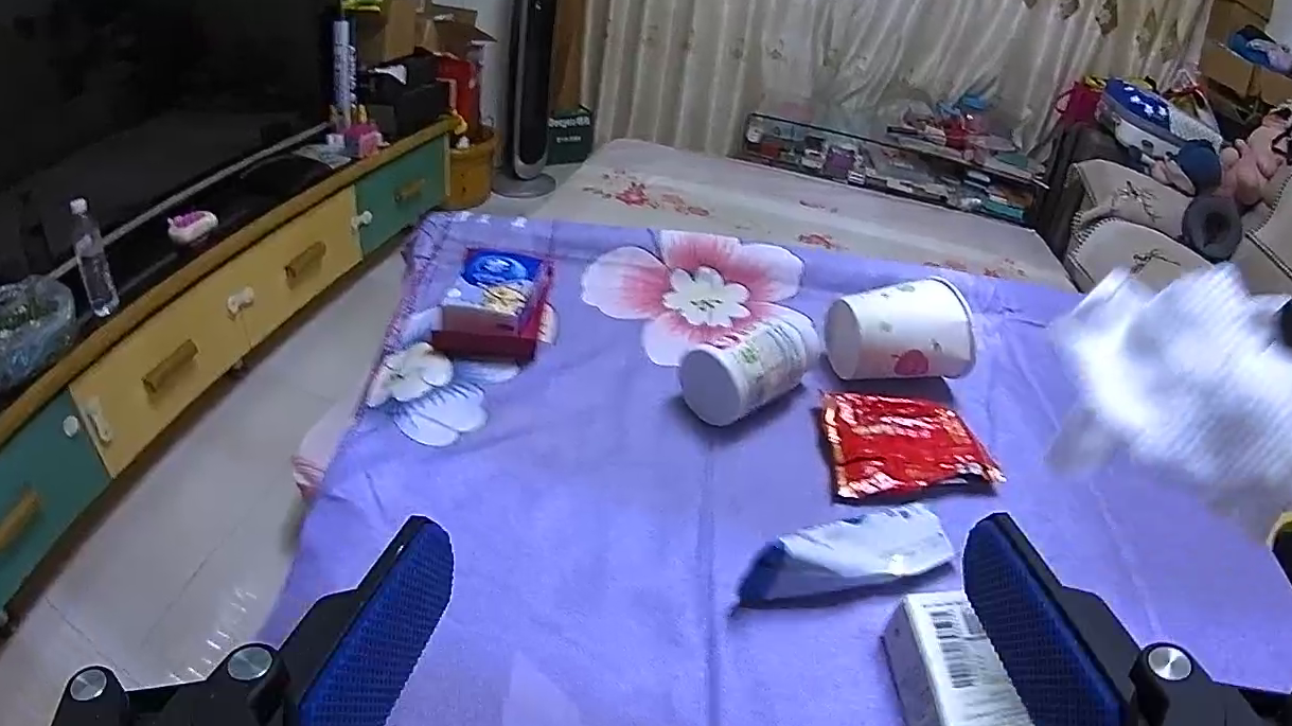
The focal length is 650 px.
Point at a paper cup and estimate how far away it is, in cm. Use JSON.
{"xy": [908, 328], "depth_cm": 39.5}
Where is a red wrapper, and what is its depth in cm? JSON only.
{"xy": [885, 443], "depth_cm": 35.8}
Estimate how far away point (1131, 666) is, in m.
0.062
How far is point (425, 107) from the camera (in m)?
1.862
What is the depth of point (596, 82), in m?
2.745
